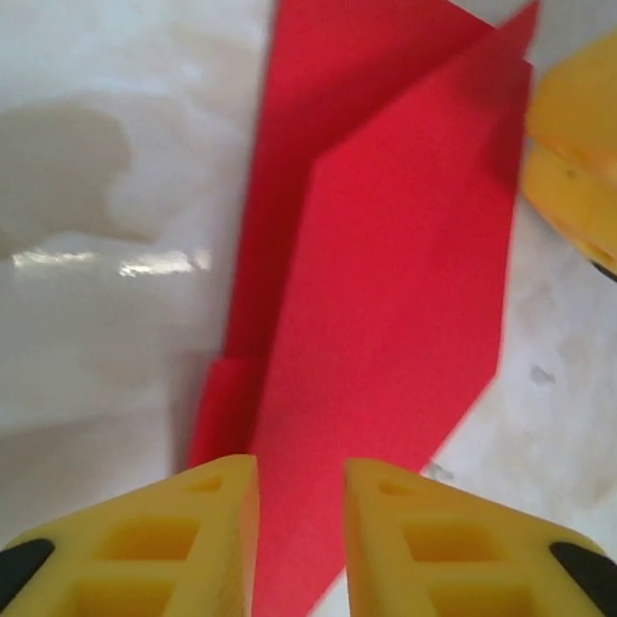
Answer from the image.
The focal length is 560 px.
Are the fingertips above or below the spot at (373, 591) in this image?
In the image, the fingertips are above the spot at (373, 591).
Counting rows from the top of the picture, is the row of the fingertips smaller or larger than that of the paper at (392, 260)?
The row number is larger for the fingertips.
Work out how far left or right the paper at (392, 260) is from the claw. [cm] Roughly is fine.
About 2 centimeters to the right.
